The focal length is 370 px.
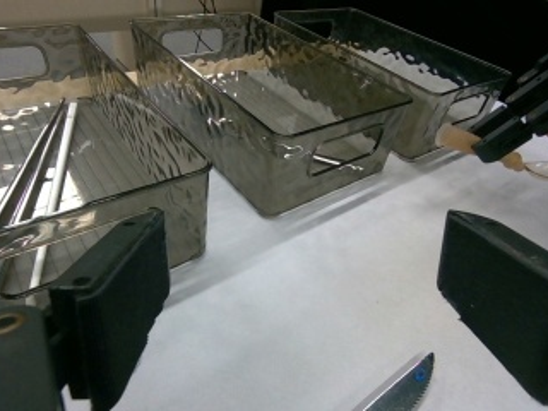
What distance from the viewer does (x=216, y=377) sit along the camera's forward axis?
19.8 cm

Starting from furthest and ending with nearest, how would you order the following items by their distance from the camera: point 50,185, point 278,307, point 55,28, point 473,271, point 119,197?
point 55,28 → point 50,185 → point 278,307 → point 119,197 → point 473,271

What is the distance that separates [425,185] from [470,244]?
29.8 cm

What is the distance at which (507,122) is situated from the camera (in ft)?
0.99

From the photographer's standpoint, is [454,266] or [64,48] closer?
[454,266]

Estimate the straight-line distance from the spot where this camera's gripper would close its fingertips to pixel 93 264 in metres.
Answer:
0.06

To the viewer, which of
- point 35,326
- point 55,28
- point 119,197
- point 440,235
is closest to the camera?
point 35,326

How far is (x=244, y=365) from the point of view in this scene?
8.07 inches

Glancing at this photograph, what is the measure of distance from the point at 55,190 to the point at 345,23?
48.0 centimetres

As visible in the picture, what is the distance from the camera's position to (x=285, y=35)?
422 millimetres

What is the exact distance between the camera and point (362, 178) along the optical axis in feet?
1.16

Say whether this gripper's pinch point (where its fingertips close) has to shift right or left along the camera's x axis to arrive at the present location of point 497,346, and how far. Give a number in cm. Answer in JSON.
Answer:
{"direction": "right", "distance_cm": 3.7}

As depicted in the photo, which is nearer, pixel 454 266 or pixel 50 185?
pixel 454 266

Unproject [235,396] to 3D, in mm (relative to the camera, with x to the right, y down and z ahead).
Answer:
(-20, 99, 192)

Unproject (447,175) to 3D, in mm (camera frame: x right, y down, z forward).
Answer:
(179, -31, 381)

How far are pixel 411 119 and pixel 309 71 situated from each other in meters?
0.12

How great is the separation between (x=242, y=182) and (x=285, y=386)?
159 millimetres

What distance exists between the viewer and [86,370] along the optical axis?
6.7 cm

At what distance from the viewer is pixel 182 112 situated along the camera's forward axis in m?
0.35

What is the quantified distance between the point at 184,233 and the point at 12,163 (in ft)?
0.59

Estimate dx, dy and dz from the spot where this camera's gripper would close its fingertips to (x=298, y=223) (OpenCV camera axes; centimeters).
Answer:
(1.0, 0.7, 18.4)

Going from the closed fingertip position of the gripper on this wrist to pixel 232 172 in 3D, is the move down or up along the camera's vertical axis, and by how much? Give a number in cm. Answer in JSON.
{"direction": "up", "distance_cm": 3.5}

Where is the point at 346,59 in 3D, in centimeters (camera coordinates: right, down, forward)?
(7.9, -15.9, 40.2)

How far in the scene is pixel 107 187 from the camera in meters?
0.29

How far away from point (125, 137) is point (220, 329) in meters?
0.20

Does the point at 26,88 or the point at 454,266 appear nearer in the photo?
the point at 454,266

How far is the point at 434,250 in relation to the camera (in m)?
0.29
